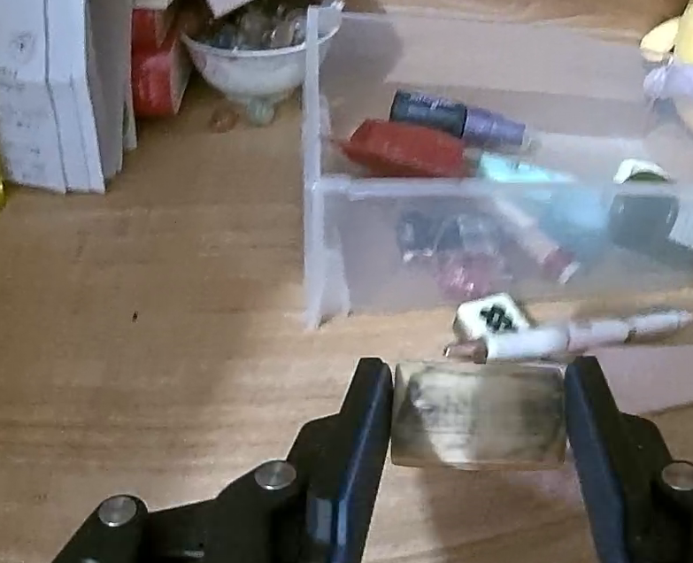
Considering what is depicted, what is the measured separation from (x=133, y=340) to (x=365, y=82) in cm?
20.2

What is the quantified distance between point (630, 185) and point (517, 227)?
0.166ft

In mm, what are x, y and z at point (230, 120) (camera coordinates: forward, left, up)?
(332, 77, 99)

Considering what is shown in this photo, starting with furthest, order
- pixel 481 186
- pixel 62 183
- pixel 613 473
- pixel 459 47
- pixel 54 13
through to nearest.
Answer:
pixel 459 47 → pixel 62 183 → pixel 54 13 → pixel 481 186 → pixel 613 473

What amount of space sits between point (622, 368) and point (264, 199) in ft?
0.652

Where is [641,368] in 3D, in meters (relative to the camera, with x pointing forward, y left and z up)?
(0.209, -0.125, -0.040)

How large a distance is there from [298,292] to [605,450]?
18.2 cm

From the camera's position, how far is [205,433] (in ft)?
0.661

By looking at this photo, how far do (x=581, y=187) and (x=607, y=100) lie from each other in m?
0.194

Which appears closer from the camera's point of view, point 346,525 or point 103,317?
point 346,525

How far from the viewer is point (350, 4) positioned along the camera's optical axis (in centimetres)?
37.9

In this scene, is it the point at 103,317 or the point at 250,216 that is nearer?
the point at 103,317

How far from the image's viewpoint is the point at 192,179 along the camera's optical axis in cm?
30.0

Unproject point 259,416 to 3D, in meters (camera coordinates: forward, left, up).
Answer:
(0.208, 0.035, -0.052)

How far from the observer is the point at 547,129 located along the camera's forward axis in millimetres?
351

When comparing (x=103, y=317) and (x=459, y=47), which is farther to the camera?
(x=459, y=47)

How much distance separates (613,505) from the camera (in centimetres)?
7.1

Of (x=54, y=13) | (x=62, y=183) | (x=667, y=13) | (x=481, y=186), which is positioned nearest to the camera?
(x=481, y=186)

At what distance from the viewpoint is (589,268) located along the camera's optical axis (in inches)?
9.26

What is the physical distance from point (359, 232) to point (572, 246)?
95 millimetres

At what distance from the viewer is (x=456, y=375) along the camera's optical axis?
0.398ft

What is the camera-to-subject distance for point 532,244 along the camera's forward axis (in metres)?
0.216

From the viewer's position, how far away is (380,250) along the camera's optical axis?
209 mm
